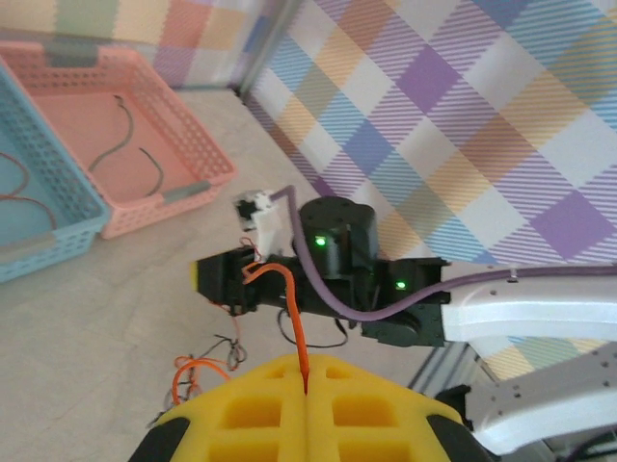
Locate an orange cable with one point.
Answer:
(294, 318)

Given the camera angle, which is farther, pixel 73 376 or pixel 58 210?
pixel 58 210

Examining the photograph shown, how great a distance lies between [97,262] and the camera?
0.469 m

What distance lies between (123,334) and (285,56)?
2.237ft

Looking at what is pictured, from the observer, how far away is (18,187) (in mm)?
467

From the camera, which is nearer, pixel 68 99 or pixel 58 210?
pixel 58 210

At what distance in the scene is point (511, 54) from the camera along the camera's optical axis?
598 millimetres

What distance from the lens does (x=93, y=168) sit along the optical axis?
1.774ft

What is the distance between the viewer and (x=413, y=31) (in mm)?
675

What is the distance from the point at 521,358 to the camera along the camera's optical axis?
0.721m

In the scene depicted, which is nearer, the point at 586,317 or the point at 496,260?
the point at 586,317

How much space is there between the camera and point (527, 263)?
0.670 m

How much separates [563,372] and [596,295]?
14.0 cm

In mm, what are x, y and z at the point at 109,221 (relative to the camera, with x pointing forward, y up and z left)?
(453, 13, 233)

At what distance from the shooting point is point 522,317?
1.032ft

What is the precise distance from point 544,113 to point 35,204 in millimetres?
742

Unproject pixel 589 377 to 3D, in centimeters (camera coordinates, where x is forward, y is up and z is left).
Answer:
(36.0, -14.0, -27.5)

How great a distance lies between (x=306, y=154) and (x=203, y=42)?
317 millimetres
